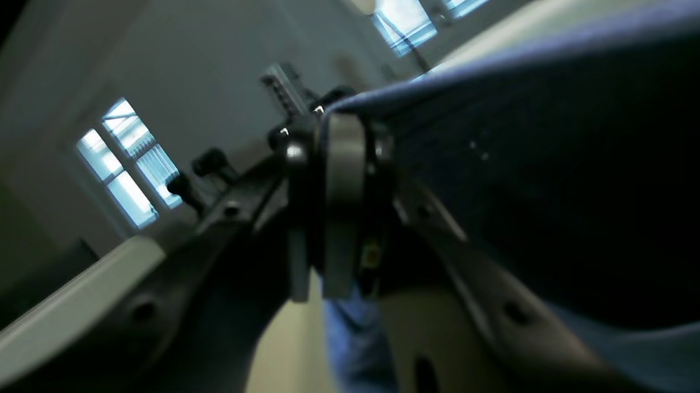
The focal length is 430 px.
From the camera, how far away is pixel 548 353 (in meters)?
0.057

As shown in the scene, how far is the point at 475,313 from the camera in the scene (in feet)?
0.209

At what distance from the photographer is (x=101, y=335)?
0.057 meters

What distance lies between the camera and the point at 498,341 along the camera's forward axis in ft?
0.194
